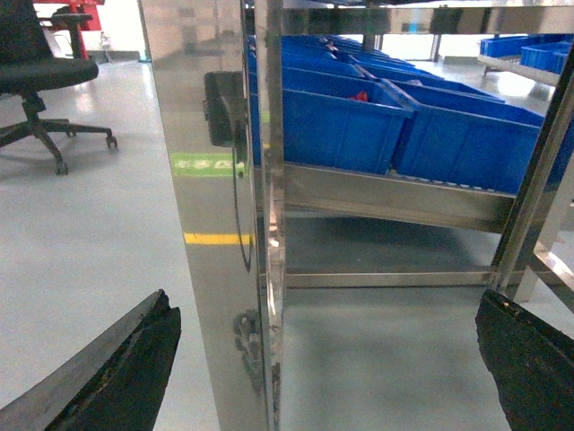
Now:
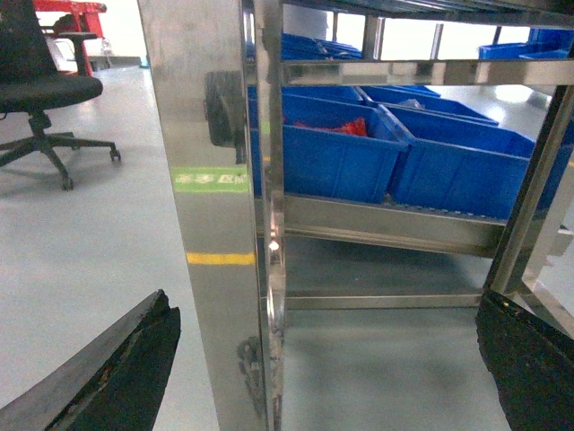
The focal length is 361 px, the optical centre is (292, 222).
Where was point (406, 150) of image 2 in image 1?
[412, 117]
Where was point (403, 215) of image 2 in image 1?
[408, 187]
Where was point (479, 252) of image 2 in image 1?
[487, 227]
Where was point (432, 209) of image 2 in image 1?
[439, 182]
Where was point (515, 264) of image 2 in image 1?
[525, 240]
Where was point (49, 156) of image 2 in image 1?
[44, 141]
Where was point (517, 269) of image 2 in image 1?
[528, 245]
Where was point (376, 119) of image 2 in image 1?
[379, 92]
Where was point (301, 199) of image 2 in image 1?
[302, 169]
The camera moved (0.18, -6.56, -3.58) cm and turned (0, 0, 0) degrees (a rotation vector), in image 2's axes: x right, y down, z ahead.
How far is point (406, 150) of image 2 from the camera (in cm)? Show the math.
In image 1: (412, 117)
Lens distortion: small
Corrected for the turn = (412, 117) rotated by (0, 0, 0) degrees = (412, 117)
Parallax in y = 117 − 150 = -33 px
Pixels from centre = 117 − 222 = -105 px
Depth = (focal length × move down − pixels from centre × move ahead) ÷ parallax = (361 × (-6.56) − (-105) × (-3.58)) ÷ (-33) = (-2368.16 − 375.9) ÷ (-33) = -2744.06 ÷ (-33) = 83.2 cm
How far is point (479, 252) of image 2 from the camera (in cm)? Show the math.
In image 1: (487, 227)
Lens distortion: small
Corrected for the turn = (487, 227) rotated by (0, 0, 0) degrees = (487, 227)
Parallax in y = 227 − 252 = -25 px
Pixels from centre = 227 − 222 = 5 px
Depth = (focal length × move down − pixels from centre × move ahead) ÷ parallax = (361 × (-6.56) − 5 × (-3.58)) ÷ (-25) = (-2368.16 − (-17.9)) ÷ (-25) = -2350.26 ÷ (-25) = 94.0 cm
